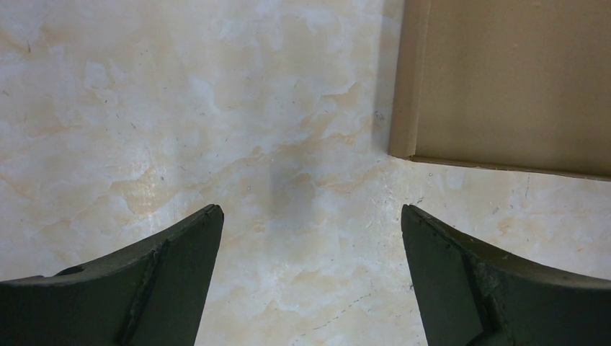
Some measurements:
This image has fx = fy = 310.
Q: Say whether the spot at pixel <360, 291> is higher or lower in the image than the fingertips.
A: lower
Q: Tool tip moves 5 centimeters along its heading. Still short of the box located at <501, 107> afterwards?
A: yes
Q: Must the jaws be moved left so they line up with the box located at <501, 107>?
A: no
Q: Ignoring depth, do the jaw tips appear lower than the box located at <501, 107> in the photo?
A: yes
